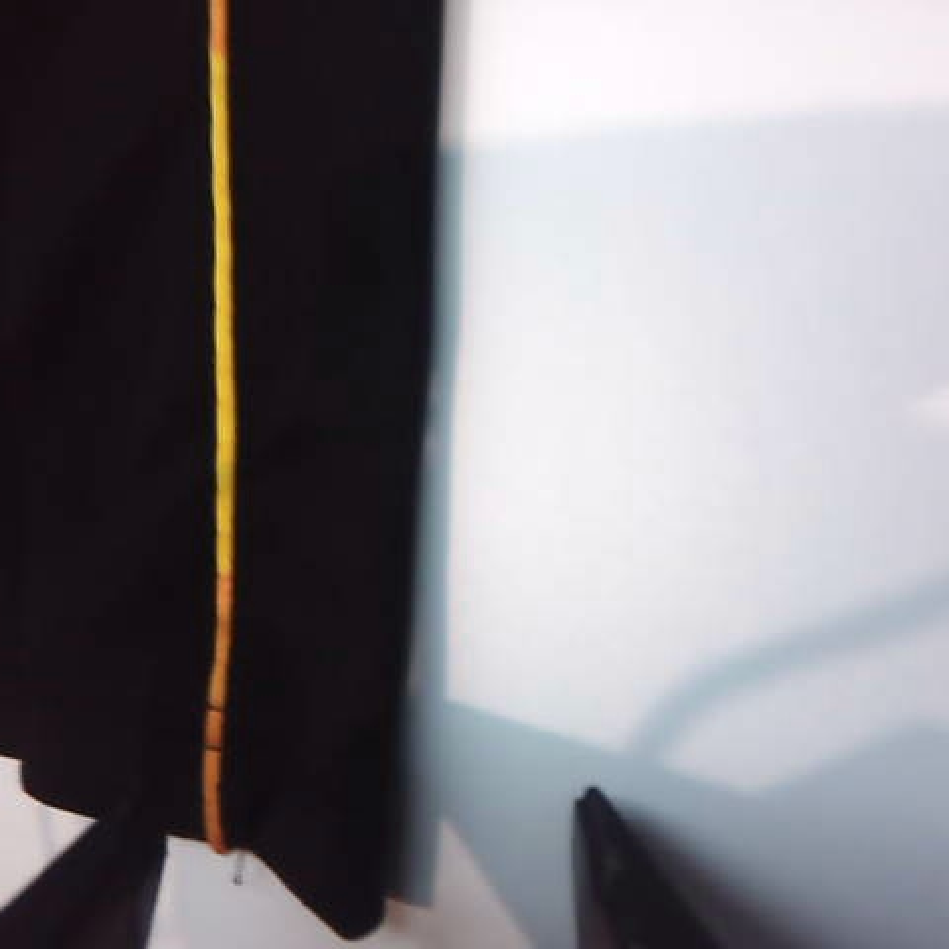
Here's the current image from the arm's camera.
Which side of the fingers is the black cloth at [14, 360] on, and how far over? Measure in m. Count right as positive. -0.075
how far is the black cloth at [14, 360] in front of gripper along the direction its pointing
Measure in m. 0.090
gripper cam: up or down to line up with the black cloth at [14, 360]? up
